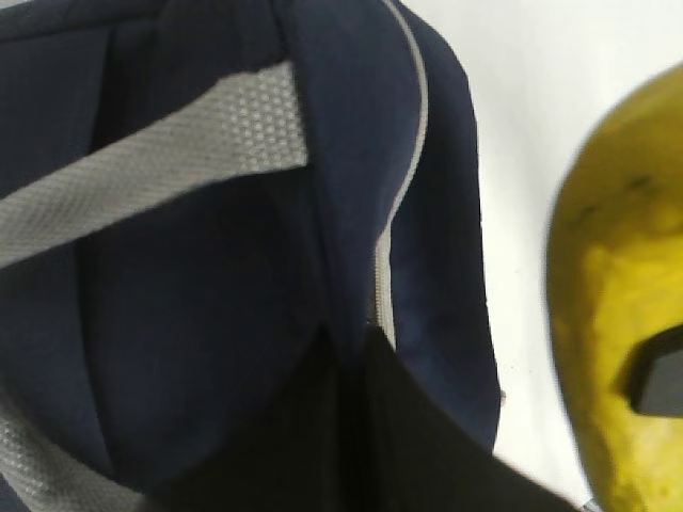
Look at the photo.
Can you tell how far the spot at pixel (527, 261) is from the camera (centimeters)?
48.6
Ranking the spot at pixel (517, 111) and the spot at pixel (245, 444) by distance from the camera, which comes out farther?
spot at pixel (517, 111)
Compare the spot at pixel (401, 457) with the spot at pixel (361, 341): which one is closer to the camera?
spot at pixel (401, 457)
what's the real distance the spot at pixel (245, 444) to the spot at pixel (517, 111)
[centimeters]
45.0
